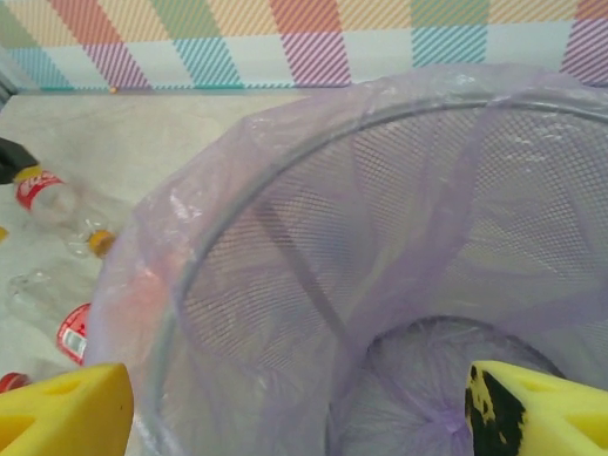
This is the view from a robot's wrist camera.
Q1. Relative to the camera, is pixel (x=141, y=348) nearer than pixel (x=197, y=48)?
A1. yes

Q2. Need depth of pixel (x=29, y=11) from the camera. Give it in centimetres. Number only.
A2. 68.3

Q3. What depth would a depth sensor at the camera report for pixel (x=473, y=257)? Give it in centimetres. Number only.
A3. 31.9

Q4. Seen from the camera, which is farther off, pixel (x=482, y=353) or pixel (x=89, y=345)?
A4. pixel (x=482, y=353)

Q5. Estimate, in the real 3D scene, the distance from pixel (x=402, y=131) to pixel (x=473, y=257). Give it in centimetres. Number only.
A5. 13.0

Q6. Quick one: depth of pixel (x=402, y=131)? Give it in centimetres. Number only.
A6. 23.0

